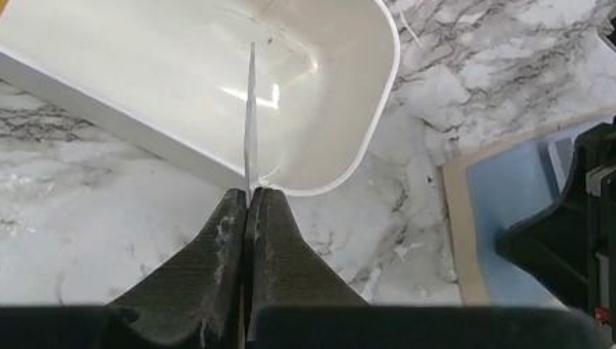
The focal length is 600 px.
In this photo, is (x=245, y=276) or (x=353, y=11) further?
(x=353, y=11)

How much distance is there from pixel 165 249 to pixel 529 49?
0.873 ft

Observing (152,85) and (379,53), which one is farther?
(152,85)

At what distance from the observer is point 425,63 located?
368mm

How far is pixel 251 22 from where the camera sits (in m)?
0.33

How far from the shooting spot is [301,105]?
33.8cm

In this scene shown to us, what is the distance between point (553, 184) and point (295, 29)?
193 millimetres

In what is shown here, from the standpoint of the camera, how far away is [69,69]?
294 mm

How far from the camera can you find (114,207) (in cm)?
30.0

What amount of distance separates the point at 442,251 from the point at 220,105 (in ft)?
0.52

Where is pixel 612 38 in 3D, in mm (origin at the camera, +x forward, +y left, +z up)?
(247, -125, 56)

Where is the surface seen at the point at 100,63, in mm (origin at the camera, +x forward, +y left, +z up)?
(299, 106, 57)

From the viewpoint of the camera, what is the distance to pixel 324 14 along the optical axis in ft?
0.98

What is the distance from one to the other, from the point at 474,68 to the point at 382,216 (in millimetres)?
114

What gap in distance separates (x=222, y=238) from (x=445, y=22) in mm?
306

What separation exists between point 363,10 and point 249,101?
80 millimetres

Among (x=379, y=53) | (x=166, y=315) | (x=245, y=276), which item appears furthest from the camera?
(x=379, y=53)

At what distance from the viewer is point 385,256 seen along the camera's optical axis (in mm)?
351

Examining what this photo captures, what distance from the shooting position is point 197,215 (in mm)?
315

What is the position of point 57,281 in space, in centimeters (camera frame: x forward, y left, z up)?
(28.9, 12.1, -5.2)

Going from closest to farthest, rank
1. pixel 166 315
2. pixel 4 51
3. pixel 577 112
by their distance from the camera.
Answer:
pixel 166 315
pixel 4 51
pixel 577 112

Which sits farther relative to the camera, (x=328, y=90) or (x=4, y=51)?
(x=328, y=90)

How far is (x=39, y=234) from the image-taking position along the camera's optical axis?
287 mm
